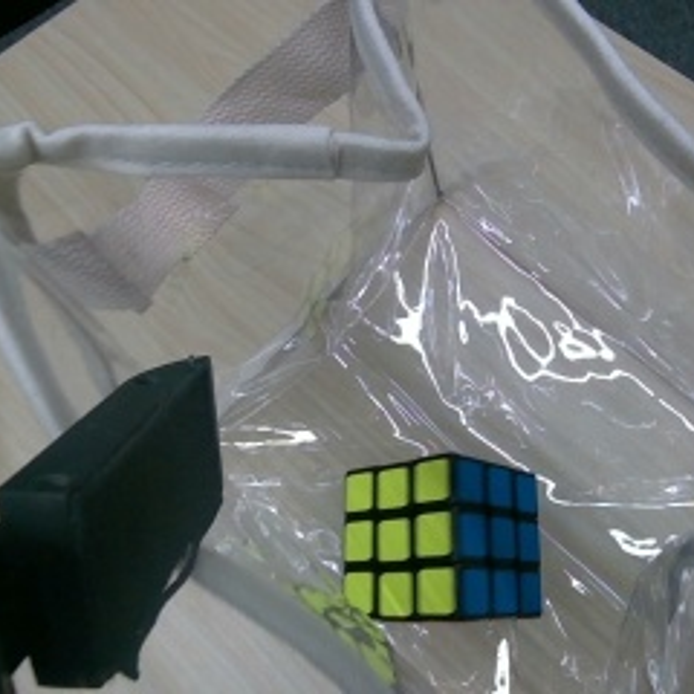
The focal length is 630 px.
**i need the depth for the bag
Report lengths in centimetres. Roughly is fine. Just the number.**
33

**check: width of the cube < 10 cm? Yes or no?**
Yes.

**Estimate the real-world distance between the bag seen at (467, 264) and the cube seen at (443, 510). Report lengths in centimetres. Roughly is fine. Just the number.**
14

